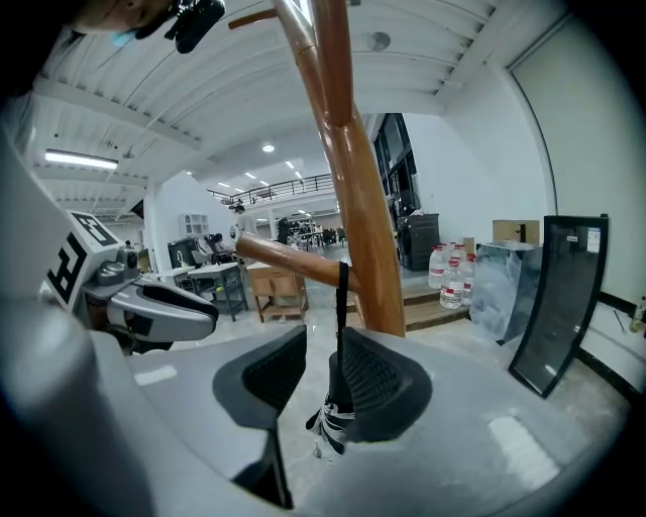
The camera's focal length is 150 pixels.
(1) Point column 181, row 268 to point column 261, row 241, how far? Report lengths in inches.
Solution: 126.9 in
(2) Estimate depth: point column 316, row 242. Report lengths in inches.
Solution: 233.1 in
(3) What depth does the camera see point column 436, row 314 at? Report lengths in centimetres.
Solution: 127.2 cm
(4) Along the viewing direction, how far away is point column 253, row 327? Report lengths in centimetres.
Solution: 168.9 cm
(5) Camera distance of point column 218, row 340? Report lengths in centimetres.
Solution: 141.6 cm
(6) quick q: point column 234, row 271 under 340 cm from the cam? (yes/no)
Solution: yes
